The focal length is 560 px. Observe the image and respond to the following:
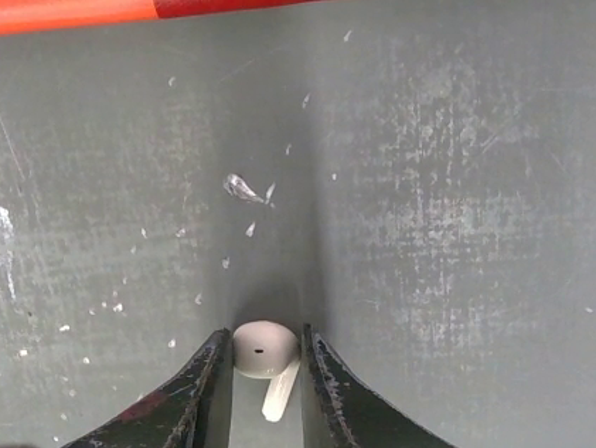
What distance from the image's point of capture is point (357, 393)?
97 millimetres

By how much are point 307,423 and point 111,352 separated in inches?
2.62

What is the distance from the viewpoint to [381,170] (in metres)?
0.14

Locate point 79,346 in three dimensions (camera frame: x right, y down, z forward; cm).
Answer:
(-6.2, 3.5, 15.4)

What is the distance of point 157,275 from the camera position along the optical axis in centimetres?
14.8

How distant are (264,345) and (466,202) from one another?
6.4 centimetres

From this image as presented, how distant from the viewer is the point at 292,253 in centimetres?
14.6

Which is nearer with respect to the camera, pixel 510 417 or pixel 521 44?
pixel 521 44

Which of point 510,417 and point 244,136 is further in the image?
point 510,417

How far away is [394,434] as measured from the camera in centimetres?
7.9

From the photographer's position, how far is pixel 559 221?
0.14 meters

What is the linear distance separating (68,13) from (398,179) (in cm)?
8.5

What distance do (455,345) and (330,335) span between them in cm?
3.5

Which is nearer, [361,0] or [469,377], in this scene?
[361,0]

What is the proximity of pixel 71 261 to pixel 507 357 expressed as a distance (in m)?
0.12

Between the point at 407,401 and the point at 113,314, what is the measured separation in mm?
87

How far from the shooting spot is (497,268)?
146mm

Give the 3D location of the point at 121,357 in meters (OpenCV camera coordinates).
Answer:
(-0.051, 0.038, 0.155)

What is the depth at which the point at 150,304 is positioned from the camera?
0.492 ft

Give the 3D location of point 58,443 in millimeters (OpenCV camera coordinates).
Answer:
(-74, 67, 163)

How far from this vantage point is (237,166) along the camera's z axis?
140 millimetres
